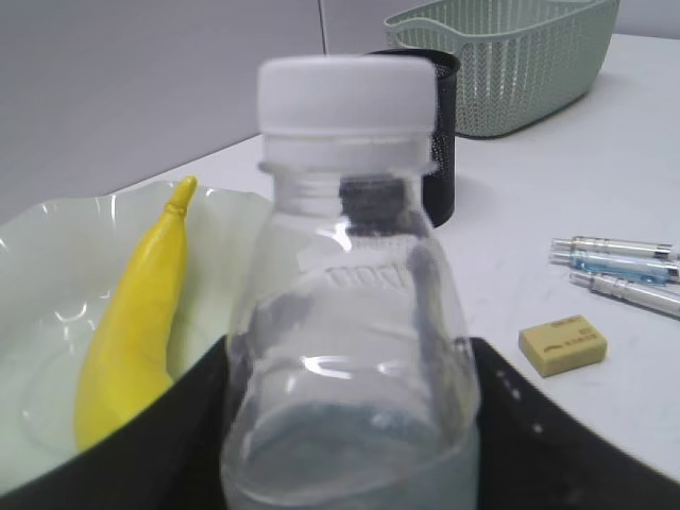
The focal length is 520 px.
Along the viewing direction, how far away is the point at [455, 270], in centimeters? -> 31.0cm.
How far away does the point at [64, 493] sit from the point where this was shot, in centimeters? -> 6.3cm.
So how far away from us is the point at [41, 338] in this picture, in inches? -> 11.4in.
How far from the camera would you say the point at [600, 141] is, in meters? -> 0.428m.
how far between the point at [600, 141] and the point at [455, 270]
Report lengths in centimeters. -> 21.0cm.
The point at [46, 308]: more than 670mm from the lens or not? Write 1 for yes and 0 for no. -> 0
